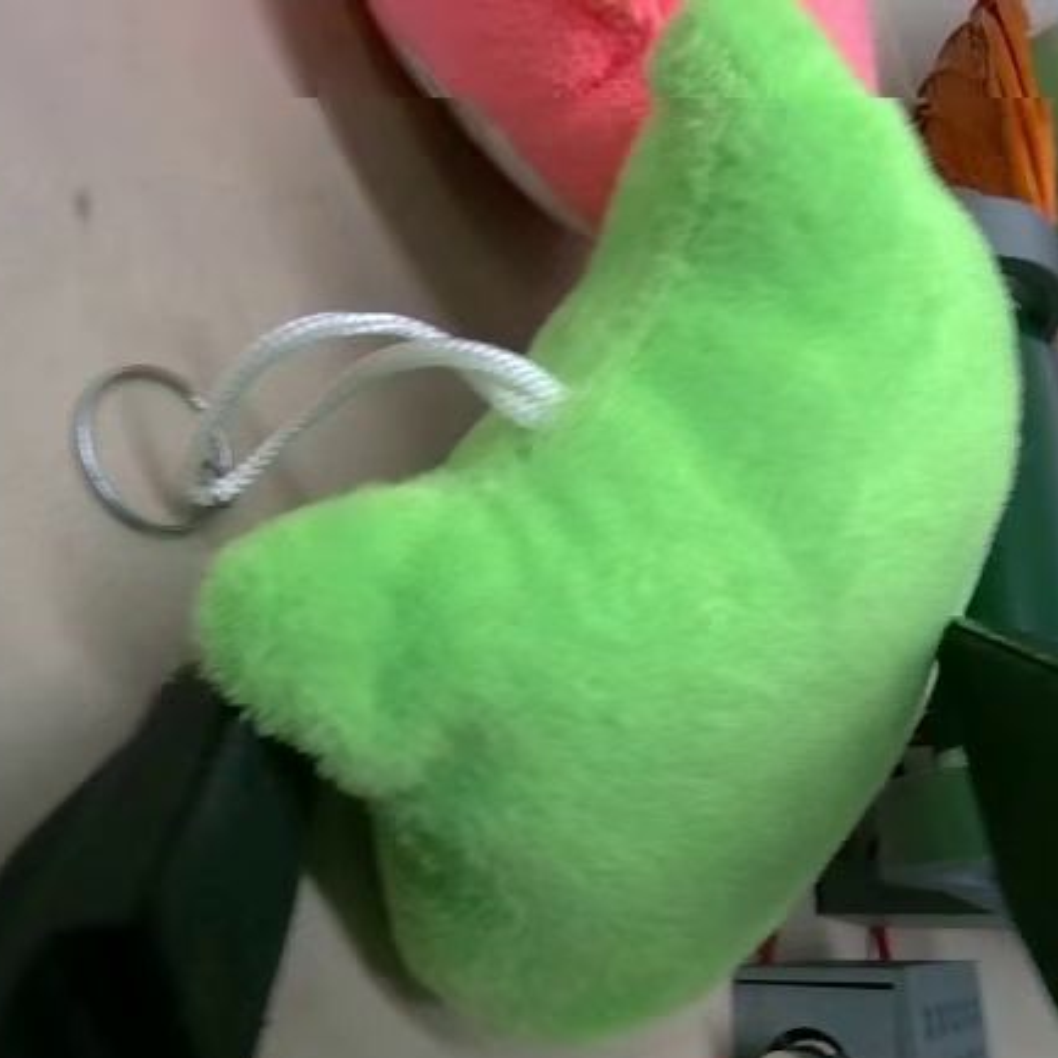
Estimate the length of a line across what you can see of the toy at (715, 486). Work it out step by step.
Actual size ≈ 8.8 cm
Opposite edges: (383, 878), (956, 204)
Size in pixels = √((956 − 383)² + (878 − 204)²) = 885 px
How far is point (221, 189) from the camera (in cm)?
11.8
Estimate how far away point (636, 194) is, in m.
0.094
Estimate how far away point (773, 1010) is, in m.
0.172
